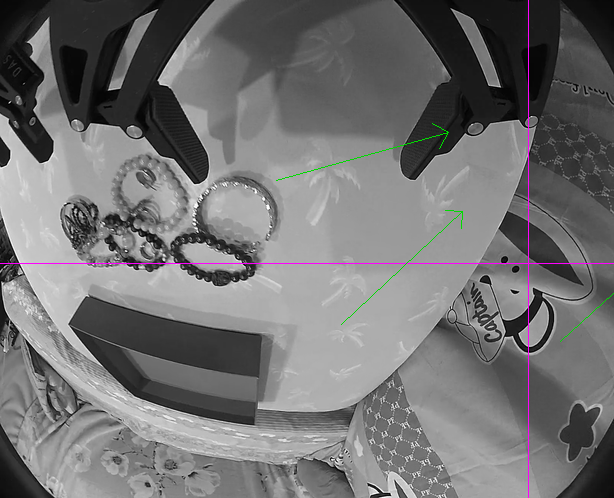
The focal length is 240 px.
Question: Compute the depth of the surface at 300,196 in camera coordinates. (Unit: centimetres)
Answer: 15.1

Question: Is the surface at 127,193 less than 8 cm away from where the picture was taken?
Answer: no

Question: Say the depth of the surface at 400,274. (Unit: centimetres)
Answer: 19.1

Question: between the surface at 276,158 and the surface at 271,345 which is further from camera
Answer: surface at 271,345

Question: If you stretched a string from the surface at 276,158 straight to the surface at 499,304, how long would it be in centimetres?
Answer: 28.1

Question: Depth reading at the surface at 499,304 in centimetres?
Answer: 20.2

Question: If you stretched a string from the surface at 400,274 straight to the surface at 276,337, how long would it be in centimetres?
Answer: 14.1

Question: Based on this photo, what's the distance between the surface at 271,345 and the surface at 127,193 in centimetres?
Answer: 21.0

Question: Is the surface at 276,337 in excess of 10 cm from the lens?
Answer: yes

